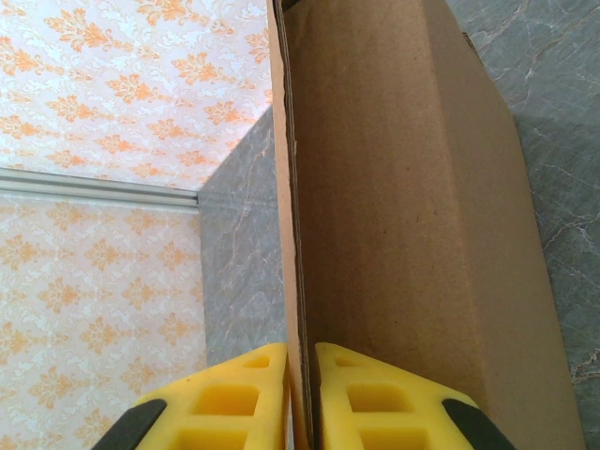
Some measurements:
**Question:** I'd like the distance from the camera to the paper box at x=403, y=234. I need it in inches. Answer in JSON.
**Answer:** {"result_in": 4.0}

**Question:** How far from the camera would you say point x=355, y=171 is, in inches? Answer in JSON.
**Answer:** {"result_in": 4.4}

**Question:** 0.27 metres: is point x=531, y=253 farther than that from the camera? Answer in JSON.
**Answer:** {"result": false}

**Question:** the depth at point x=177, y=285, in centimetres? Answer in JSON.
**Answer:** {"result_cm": 71.3}

